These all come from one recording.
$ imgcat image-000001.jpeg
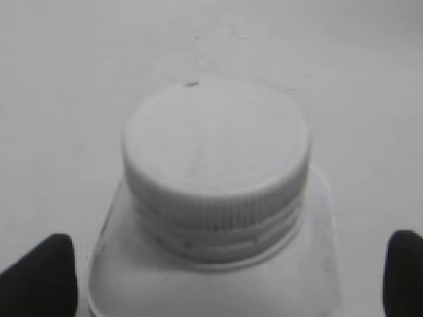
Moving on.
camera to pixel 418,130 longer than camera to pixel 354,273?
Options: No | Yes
Yes
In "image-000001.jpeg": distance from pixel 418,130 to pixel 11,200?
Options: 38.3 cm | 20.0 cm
20.0 cm
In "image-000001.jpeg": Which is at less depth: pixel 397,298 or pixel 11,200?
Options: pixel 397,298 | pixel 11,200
pixel 397,298
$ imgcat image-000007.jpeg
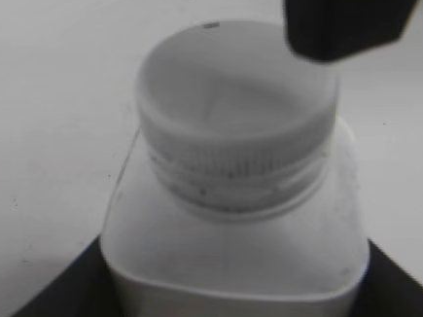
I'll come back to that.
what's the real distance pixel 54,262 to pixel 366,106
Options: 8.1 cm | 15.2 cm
15.2 cm
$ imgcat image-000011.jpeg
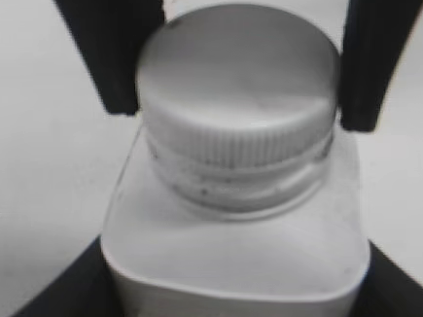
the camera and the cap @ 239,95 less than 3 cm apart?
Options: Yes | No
No
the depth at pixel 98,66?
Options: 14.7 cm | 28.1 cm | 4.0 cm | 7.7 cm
7.7 cm
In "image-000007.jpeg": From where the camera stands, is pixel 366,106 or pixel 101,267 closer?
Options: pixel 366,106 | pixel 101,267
pixel 101,267
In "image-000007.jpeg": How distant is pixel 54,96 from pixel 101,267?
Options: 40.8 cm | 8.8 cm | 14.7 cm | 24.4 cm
14.7 cm
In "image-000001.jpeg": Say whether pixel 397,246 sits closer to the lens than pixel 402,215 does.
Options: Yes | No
Yes
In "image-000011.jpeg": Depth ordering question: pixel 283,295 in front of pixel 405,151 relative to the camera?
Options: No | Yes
Yes
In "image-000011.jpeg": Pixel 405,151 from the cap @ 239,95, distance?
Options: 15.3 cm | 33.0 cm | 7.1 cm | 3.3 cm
15.3 cm
